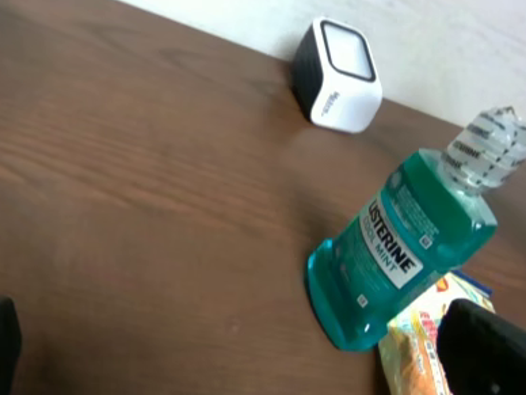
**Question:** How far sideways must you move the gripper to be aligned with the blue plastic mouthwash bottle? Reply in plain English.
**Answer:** Seen from the wrist camera, the blue plastic mouthwash bottle is offset from the fingertips by 10.9 centimetres to the right.

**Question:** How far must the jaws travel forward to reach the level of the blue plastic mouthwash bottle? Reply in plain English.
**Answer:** The remaining forward travel before the fingers are even with the blue plastic mouthwash bottle is 13.4 centimetres.

